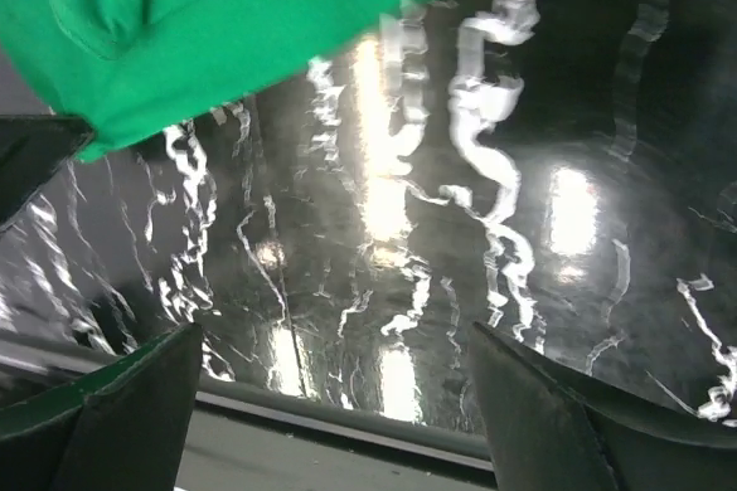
Looking at the image, is the green shirt at pixel (x=183, y=27) situated on the gripper's left or right?
=> left
